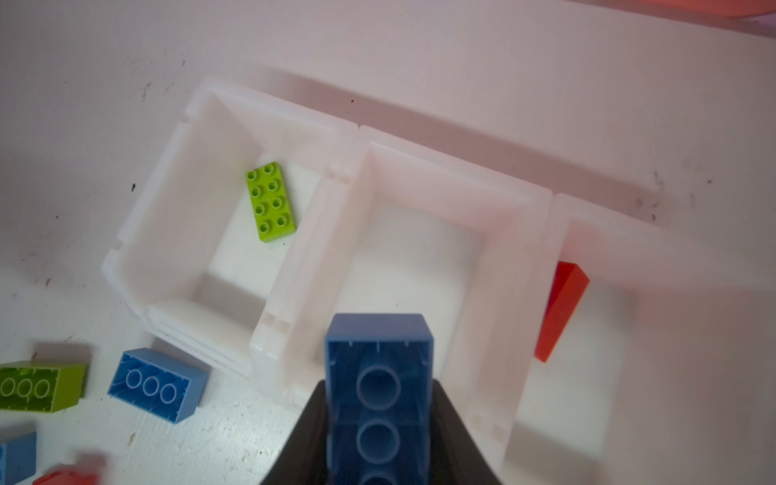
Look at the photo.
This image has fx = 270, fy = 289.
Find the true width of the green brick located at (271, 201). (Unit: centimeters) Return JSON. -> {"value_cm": 3.1}
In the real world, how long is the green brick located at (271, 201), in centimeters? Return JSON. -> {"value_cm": 6.7}
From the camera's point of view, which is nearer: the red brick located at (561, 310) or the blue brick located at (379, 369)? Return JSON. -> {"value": "blue brick"}
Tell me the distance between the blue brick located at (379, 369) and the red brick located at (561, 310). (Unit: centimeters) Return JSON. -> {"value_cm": 16.5}
